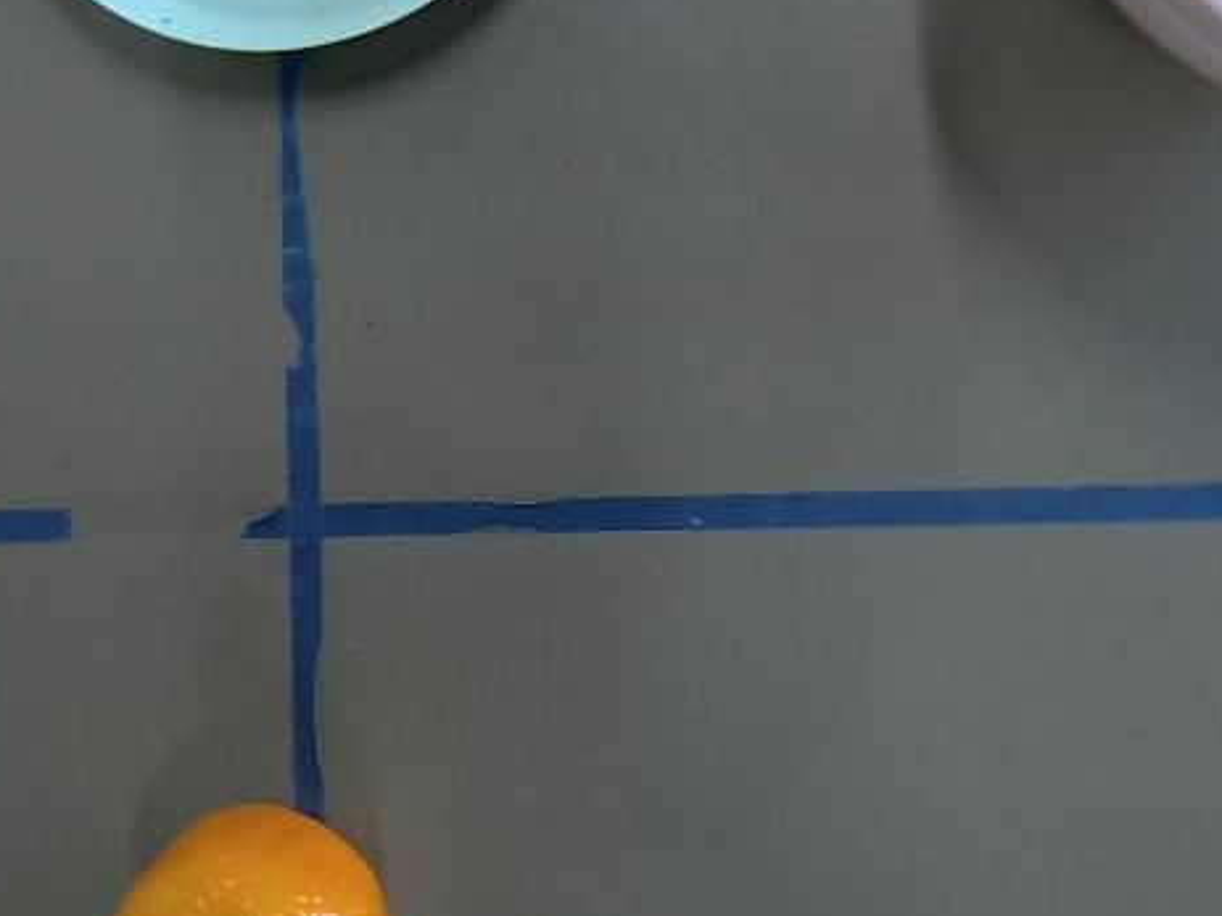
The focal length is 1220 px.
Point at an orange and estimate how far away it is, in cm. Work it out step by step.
Location: (257, 877)
Edges: (138, 880), (376, 880)
Span in the image = 376 - 138 = 238 px
True span ≈ 6.2 cm
Distance = focal length * true span / span in the image = 1220 * 6.2 / 238 = 31.8 cm
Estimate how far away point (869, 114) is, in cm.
34.7
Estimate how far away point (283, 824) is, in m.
0.33
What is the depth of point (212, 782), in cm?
36.0
